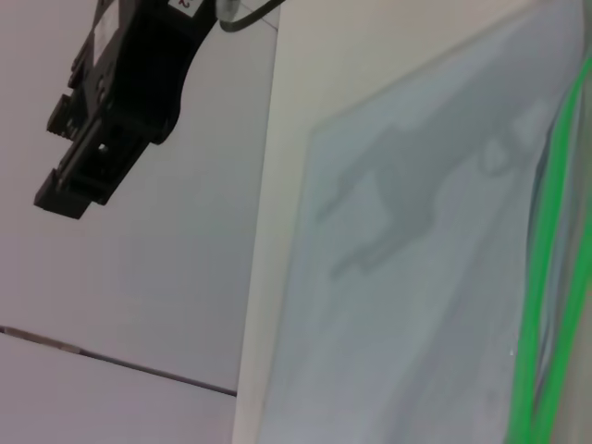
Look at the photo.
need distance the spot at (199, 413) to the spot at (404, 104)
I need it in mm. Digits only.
252
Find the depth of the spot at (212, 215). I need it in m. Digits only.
0.444
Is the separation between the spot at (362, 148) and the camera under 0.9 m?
yes
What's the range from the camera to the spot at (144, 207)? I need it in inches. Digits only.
16.0
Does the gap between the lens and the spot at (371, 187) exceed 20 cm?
yes
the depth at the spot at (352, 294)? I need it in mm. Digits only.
355
